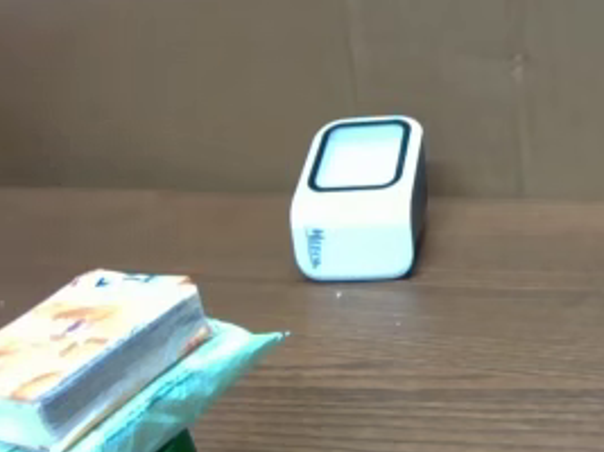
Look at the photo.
The spot at (240, 35) or the spot at (530, 362), farther from camera?
=> the spot at (240, 35)
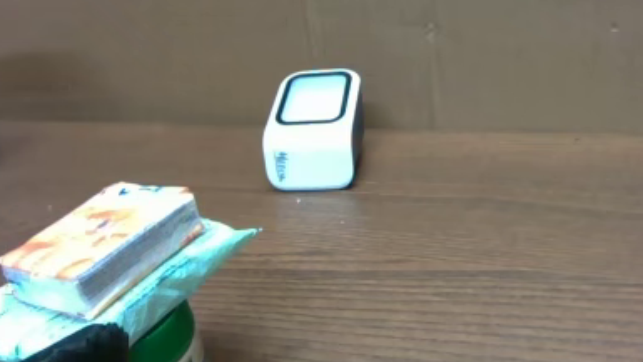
The spot at (593, 152) or the spot at (12, 359), farther from camera?
=> the spot at (593, 152)
